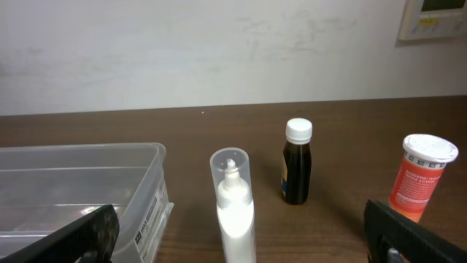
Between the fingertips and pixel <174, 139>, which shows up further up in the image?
pixel <174, 139>
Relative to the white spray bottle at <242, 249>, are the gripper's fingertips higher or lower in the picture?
higher
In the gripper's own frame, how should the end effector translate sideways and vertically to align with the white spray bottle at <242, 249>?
0.9 cm to the right, then 10.0 cm down
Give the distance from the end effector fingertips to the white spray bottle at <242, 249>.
12.0 cm
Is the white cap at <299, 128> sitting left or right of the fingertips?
right
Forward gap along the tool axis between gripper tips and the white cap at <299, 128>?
17.9 cm
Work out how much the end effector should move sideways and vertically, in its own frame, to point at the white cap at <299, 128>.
7.8 cm to the right, then 4.1 cm down
